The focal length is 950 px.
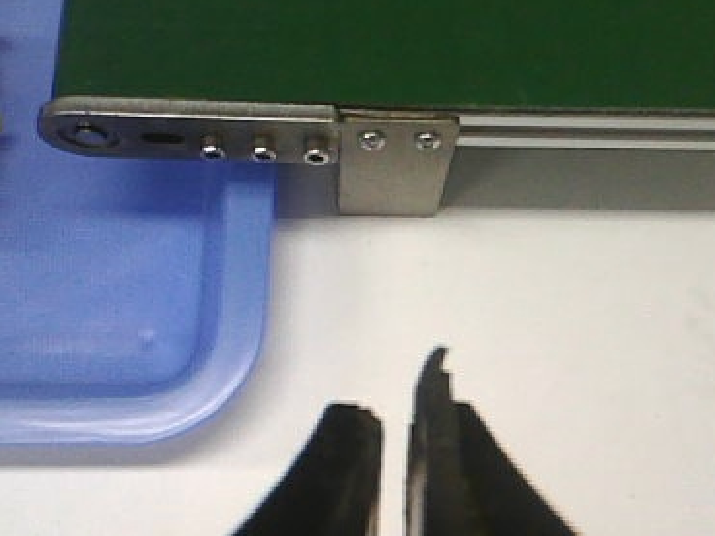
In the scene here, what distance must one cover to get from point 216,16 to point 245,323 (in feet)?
0.291

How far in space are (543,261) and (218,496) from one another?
131mm

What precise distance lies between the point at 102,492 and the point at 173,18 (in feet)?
0.465

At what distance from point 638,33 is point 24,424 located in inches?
8.05

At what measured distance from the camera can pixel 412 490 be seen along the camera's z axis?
0.350 ft

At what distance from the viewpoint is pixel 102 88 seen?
26.0cm

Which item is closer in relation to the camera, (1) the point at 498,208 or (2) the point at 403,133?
(2) the point at 403,133

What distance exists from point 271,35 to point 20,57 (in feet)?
0.391

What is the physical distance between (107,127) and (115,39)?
0.081 ft

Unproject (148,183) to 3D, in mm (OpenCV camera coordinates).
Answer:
(-70, -29, 325)

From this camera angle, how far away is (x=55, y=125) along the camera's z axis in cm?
26.3

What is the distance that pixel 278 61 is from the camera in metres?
0.264

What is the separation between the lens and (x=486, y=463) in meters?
0.099

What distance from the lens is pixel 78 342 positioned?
30.8 centimetres

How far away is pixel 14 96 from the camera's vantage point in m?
0.335

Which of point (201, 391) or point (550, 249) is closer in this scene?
point (201, 391)

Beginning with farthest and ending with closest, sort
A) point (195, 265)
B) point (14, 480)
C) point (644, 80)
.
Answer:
point (195, 265) > point (14, 480) > point (644, 80)

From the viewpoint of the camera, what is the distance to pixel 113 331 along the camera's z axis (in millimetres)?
309

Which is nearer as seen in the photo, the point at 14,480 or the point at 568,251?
the point at 14,480

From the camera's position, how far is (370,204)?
317 mm

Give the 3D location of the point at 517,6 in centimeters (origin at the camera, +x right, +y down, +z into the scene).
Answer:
(4.6, -7.5, 27.1)

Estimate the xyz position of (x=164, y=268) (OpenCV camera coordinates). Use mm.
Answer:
(-63, 0, 316)

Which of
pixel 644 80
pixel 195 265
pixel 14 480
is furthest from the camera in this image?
pixel 195 265
